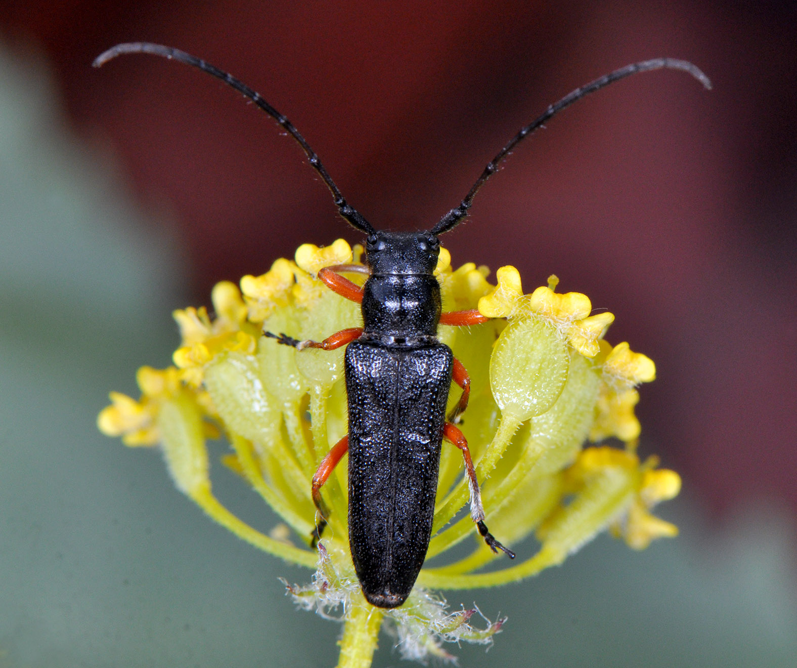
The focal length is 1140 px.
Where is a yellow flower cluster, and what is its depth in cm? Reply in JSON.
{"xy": [500, 427], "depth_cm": 2.5}
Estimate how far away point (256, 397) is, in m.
0.03
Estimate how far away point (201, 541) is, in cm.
3.4
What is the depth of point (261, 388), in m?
0.03
